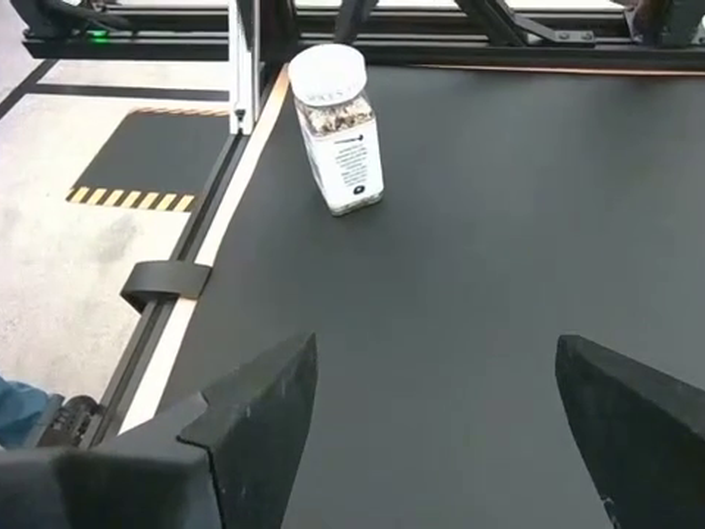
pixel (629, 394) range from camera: 7.5 centimetres
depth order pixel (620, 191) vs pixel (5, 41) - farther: pixel (5, 41)
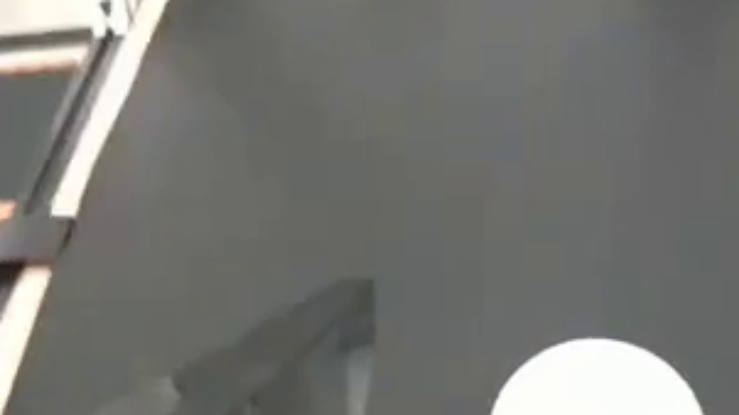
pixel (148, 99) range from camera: 44.0 centimetres
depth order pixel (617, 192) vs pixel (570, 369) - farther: pixel (617, 192)
